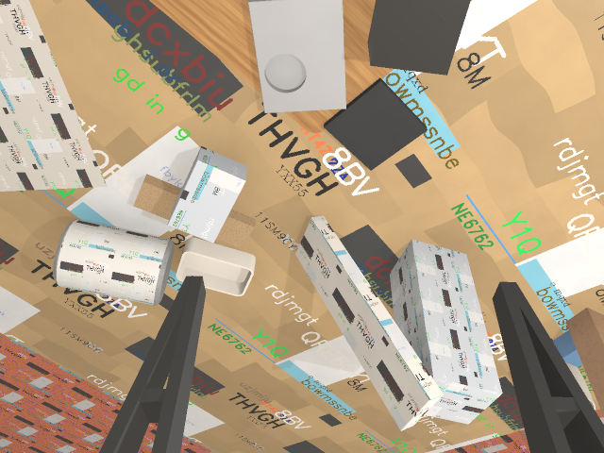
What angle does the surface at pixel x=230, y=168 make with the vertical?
12°
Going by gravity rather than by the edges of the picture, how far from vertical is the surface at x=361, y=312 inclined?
31°
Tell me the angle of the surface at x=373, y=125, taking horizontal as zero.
0°
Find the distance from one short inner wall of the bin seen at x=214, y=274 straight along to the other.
3.0 inches
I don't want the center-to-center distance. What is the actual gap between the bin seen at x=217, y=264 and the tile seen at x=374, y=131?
7.1 inches
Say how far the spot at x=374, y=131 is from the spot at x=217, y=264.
9.9 inches
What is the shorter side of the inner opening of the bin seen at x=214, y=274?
1.9 inches
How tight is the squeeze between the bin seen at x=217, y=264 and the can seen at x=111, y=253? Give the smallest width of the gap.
0.3 inches
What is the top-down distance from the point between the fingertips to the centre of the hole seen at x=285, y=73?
4.9 inches
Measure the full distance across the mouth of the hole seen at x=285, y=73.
1.4 inches
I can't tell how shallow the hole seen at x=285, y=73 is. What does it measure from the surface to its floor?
0.2 inches
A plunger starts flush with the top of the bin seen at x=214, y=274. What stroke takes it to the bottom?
0.8 inches
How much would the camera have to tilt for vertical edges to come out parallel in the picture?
48°
